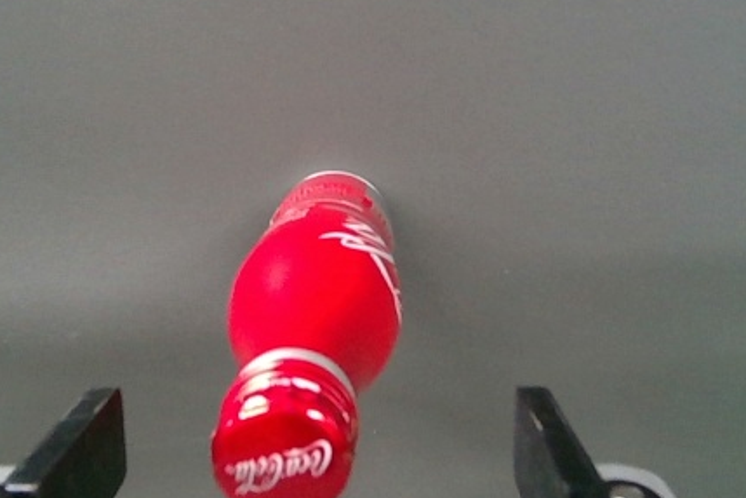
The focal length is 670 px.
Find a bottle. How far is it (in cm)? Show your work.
Pixel: (317, 286)
Edge pixels: (230, 335), (389, 358)
Span in the image = sqrt((389 - 230)^2 + (358 - 335)^2) = 161 px
Real span: about 4.5 cm
Depth = focal length * real span / span in the image = 670 * 4.5 / 161 = 18.7 cm
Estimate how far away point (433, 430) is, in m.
0.332
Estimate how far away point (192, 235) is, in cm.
30.9
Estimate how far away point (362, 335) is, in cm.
18.0
